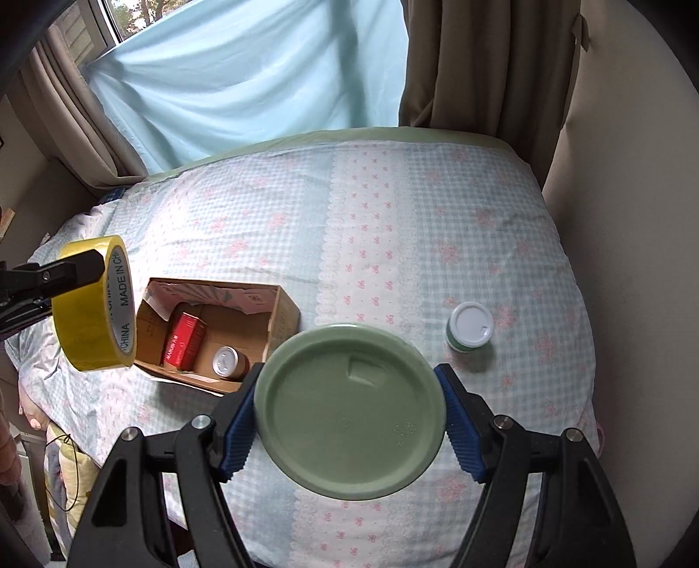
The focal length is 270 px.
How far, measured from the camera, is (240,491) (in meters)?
0.336

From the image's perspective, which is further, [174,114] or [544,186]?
[174,114]

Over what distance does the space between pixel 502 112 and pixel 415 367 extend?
0.854m

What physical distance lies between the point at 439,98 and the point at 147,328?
0.891m

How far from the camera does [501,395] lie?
0.350 meters

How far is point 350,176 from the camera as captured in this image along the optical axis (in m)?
0.580

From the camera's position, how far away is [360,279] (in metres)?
0.472

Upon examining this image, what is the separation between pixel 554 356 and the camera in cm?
35.2

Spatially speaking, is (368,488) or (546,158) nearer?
(368,488)

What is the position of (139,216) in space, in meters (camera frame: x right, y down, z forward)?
(-0.746, -0.294, 0.696)

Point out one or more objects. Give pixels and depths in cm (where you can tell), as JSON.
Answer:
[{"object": "silver-lidded jar", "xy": [225, 360], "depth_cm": 40.5}, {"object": "pale green lid", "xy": [349, 410], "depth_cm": 9.0}, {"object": "light blue sheet", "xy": [244, 74]}, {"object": "red packet", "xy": [183, 338], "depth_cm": 42.9}, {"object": "white-lidded green tub", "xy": [469, 327], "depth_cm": 35.8}, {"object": "beige wall", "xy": [633, 218]}]

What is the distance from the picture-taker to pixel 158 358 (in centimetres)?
44.6

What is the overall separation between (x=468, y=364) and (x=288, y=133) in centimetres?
101.5

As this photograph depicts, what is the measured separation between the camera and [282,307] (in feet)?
1.266

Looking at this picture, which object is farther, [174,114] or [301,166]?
[174,114]

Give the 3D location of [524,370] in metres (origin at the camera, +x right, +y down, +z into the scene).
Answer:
(0.282, 0.115, 0.357)

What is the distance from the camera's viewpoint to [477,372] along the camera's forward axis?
1.230ft

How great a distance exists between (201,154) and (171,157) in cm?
18.9
